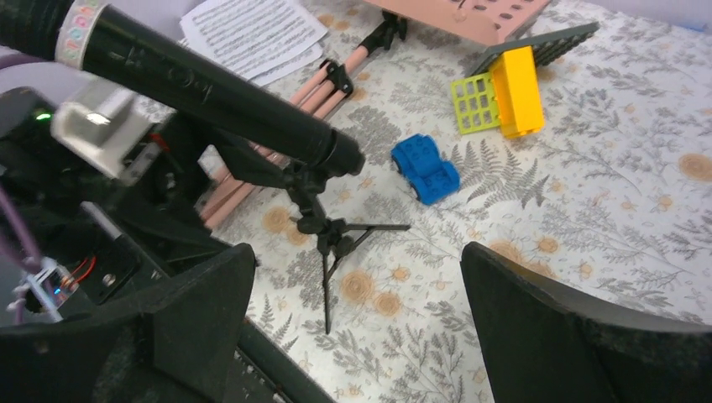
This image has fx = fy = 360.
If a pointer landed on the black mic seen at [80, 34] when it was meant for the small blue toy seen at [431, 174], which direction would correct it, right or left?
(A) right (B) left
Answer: (A)
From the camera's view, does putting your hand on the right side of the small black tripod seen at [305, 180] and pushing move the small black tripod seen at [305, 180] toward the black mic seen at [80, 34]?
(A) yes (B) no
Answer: (A)
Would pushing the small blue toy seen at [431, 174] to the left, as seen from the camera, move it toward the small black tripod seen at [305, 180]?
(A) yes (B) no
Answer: (A)
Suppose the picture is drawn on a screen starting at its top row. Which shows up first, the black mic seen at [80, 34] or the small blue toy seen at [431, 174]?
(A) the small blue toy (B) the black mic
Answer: (B)
